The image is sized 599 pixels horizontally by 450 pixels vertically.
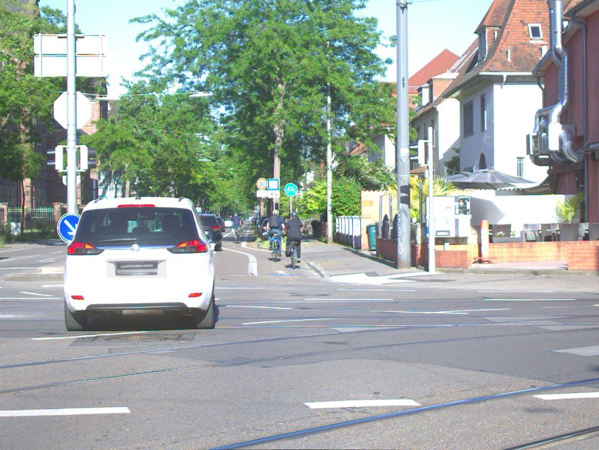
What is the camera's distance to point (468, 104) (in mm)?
70749

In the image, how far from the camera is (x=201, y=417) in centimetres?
926

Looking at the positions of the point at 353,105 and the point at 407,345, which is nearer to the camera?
the point at 407,345

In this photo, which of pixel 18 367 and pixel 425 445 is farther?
pixel 18 367

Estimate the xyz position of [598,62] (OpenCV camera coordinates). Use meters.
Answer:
(9.09, -4.90, 39.00)

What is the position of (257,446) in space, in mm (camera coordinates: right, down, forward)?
(-278, 1450, 8464)

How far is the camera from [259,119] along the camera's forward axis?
70.8 meters

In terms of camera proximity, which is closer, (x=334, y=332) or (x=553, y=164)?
(x=334, y=332)

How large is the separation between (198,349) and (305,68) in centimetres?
4994

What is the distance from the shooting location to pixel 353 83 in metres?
62.0

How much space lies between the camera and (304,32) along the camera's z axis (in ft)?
206

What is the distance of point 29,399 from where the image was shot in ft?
33.7

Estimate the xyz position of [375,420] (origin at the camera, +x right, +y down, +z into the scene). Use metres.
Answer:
(0.55, 1.42, 9.37)

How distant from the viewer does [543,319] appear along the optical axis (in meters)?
18.0

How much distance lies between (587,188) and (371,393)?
32.0 metres

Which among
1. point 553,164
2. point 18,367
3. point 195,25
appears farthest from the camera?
point 195,25

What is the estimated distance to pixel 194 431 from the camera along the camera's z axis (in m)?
8.82

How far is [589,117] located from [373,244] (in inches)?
499

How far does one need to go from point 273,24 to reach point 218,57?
8.59m

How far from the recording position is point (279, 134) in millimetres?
78313

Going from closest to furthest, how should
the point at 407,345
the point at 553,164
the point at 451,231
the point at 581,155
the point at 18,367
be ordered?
the point at 18,367 → the point at 407,345 → the point at 451,231 → the point at 581,155 → the point at 553,164

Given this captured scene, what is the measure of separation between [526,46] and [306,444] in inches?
1923

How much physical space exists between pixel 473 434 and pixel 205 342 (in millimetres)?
6172
